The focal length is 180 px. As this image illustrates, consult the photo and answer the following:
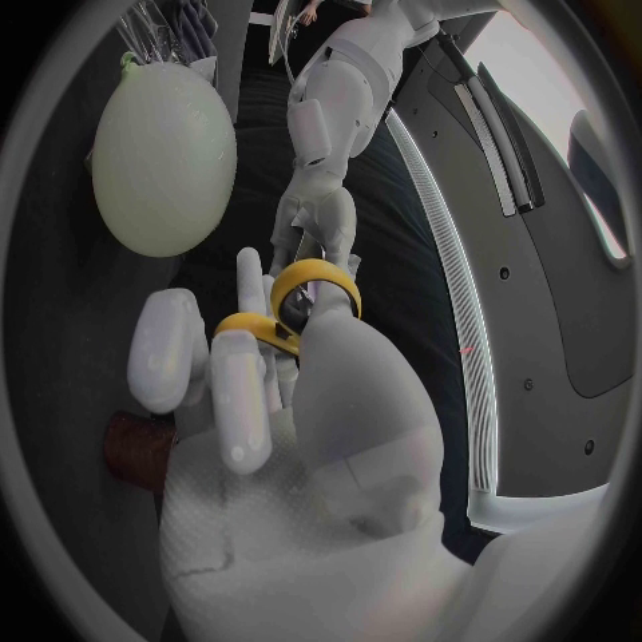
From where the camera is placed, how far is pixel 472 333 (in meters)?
1.032

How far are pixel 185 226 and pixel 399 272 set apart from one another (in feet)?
3.739

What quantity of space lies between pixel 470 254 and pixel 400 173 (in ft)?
3.224

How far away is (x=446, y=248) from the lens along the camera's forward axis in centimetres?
125.6

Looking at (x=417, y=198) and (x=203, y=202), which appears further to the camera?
(x=417, y=198)

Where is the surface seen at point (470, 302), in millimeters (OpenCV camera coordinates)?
(1163, -104, 1066)

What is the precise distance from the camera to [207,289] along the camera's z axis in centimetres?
58.7

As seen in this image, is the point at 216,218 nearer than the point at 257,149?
Yes

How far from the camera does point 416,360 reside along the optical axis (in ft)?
3.032

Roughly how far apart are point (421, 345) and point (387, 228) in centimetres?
66.8

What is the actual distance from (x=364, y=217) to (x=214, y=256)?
891mm

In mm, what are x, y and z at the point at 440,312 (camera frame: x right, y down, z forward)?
(905, -46, 1127)

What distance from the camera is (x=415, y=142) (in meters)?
1.494

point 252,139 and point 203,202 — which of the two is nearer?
point 203,202

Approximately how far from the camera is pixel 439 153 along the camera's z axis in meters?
1.239

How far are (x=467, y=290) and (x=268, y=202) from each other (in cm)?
145.3

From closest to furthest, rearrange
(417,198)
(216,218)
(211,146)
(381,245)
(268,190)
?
(211,146), (216,218), (268,190), (381,245), (417,198)

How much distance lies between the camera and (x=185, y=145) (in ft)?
0.281

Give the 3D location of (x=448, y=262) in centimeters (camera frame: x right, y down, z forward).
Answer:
(110.5, -38.3, 123.5)

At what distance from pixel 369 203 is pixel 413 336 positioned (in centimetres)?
77.0

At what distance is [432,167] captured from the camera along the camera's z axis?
133.0 cm

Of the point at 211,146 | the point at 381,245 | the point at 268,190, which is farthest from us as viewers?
the point at 381,245

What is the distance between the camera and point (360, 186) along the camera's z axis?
1.150 metres
